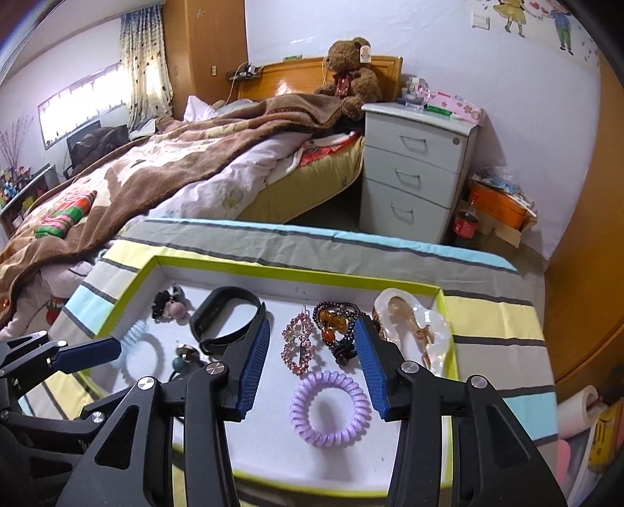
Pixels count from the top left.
Roughly how far is the point at (453,255) from the point at (238,319) in the actual scene in centimeters? A rough figure will do. 24
Estimate the camera's range to the point at (325,241). Use centimeters. A rough figure will do. 27
Report the depth value at the point at (191,272). Use centimeters. A rough figure will do. 22
